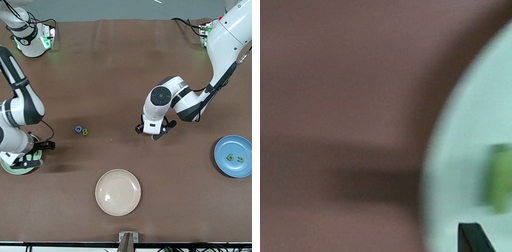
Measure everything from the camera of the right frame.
Input: Camera distance of pixel (x=270, y=178) in inches? Tell me briefly.
Output: It's roughly 8.2 inches from the lens.
Input: what depth is pixel (x=370, y=92) at
I need it in inches. Tell me briefly.
Output: I'd say 7.5 inches.
Input: Of pixel (x=394, y=242) and pixel (x=458, y=142), which is a longer way from the camera? Tell me briefly.
Output: Pixel (x=394, y=242), it's more distant.
Input: Pick the farther one: pixel (x=413, y=251) or pixel (x=470, y=61). Tell me briefly.
Output: Pixel (x=413, y=251).
Input: Say the depth of pixel (x=418, y=69). I need it in inches. Tell me briefly.
Output: 7.4 inches or so.
Input: How far from pixel (x=458, y=142) is pixel (x=394, y=242) in inches? Tell me briefly.
Output: Around 2.7 inches.
Input: Judging from the image, how far is pixel (x=370, y=92) from pixel (x=470, y=61) in inches? Tell me briefly.
Output: 1.8 inches or so.
